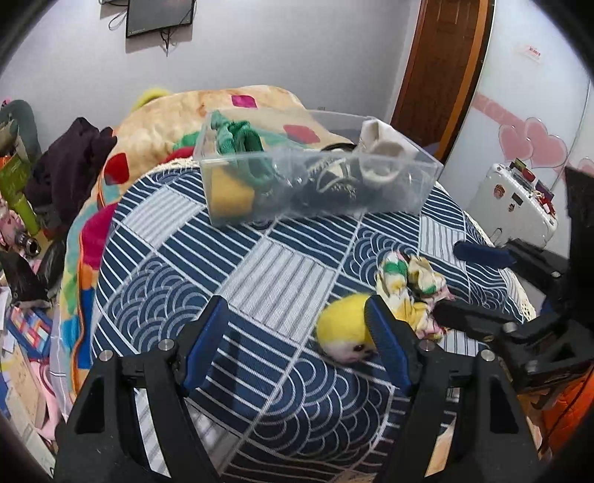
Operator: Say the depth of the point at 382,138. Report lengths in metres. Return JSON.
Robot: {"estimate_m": 0.202}
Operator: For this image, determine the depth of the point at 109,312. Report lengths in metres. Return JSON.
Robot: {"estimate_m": 0.130}
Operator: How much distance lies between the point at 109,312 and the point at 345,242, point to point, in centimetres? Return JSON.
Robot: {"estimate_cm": 22.4}
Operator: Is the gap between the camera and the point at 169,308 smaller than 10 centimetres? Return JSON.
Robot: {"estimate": false}
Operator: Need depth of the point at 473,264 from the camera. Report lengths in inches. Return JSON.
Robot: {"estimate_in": 8.7}
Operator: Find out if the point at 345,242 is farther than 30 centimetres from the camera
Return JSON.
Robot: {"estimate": false}
